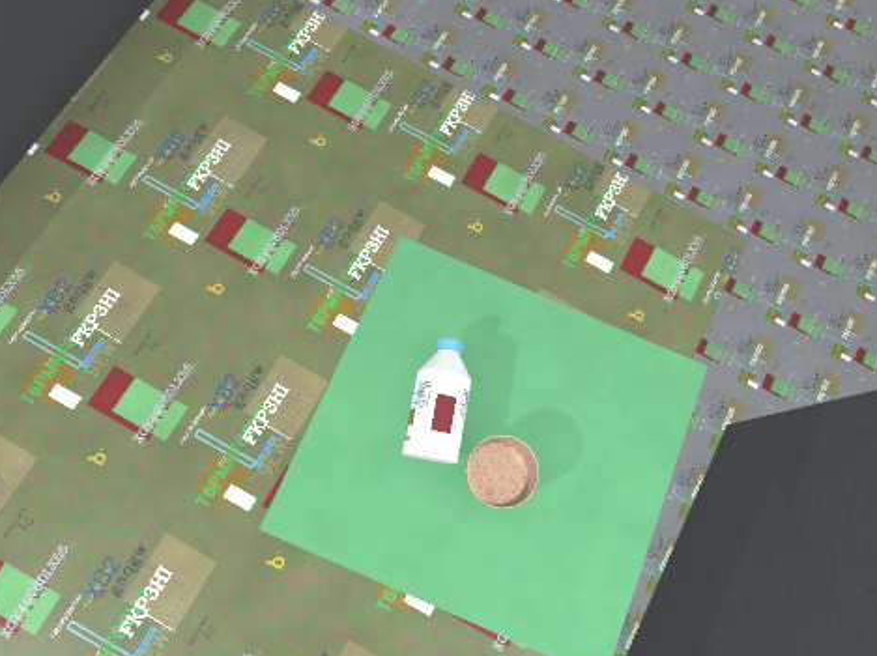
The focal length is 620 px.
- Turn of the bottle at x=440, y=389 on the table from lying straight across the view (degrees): 80
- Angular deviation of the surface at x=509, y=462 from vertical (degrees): 89
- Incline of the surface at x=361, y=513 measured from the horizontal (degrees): 0
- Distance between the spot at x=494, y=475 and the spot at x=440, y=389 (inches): 5
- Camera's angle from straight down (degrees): 16
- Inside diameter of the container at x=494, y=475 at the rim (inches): 3
